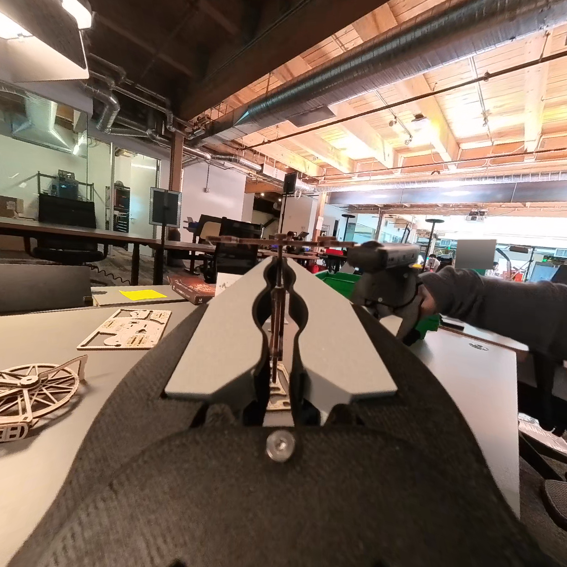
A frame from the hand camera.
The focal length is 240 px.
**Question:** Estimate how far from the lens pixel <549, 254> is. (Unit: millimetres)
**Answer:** About 4748 mm

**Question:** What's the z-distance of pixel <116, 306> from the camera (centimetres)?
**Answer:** About 47.9 cm

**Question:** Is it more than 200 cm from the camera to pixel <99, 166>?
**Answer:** Yes

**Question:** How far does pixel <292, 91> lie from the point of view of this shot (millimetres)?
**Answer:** About 2932 mm

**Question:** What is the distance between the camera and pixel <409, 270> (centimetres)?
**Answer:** About 29.4 cm

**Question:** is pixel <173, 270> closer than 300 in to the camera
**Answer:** Yes

